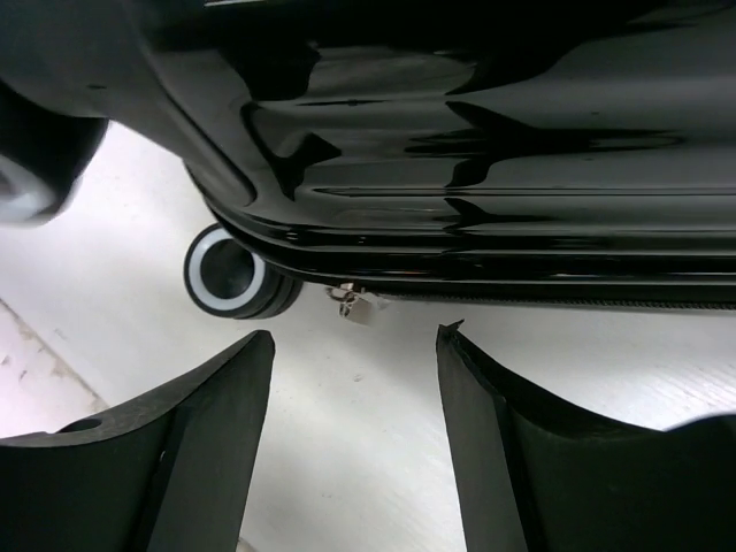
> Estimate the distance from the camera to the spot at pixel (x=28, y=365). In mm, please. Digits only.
319
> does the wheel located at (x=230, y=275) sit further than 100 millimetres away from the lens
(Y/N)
Y.
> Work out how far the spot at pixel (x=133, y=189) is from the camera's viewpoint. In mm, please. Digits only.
336
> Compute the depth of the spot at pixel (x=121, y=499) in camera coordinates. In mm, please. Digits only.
61
